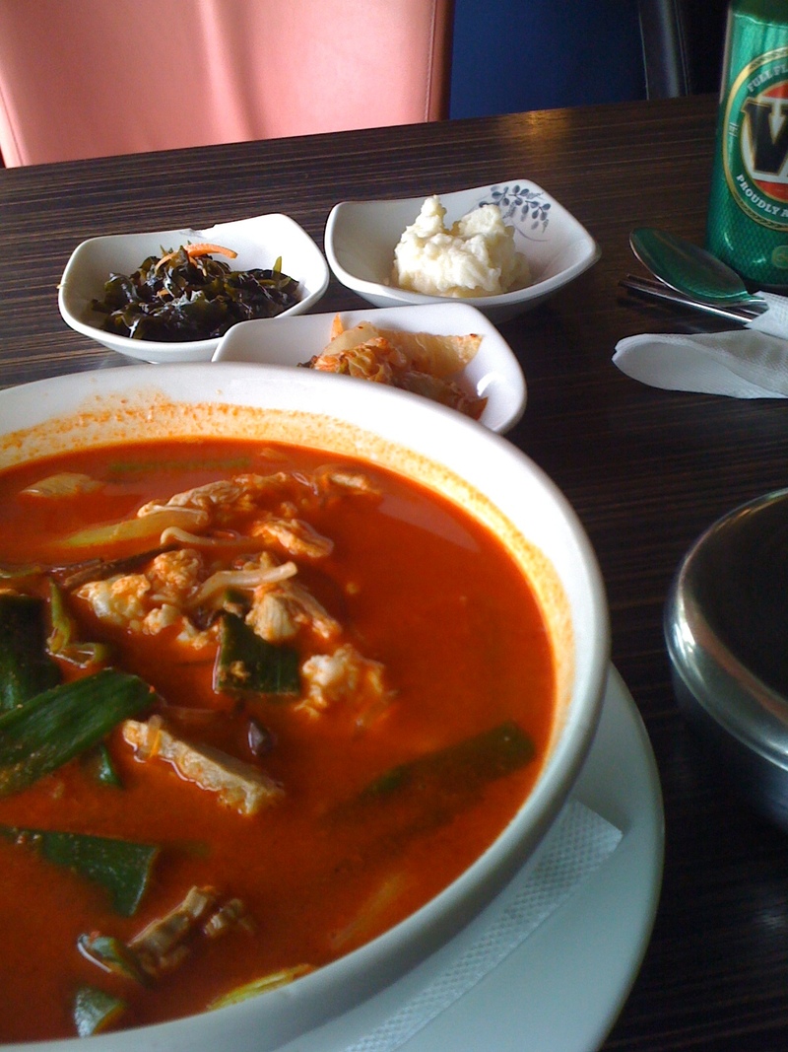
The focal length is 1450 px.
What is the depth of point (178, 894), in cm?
40.3
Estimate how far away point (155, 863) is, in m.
0.41
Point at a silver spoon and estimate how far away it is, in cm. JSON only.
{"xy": [690, 268], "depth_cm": 63.9}
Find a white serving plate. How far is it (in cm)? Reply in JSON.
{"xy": [435, 318], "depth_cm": 59.9}
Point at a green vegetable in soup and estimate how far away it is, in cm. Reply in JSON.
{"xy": [449, 773], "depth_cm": 41.9}
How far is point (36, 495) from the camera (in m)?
0.50
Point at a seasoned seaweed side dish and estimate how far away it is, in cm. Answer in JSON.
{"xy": [191, 297], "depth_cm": 64.4}
